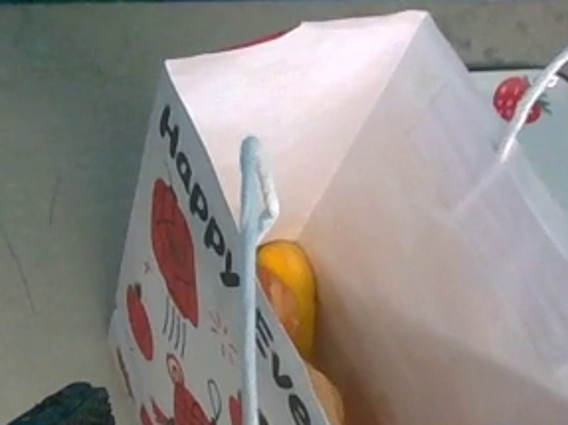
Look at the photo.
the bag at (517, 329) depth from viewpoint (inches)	12.0
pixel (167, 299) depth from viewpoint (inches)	13.0
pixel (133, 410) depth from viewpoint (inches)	18.3
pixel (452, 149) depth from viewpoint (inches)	12.1
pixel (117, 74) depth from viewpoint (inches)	22.5
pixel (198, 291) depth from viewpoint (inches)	11.4
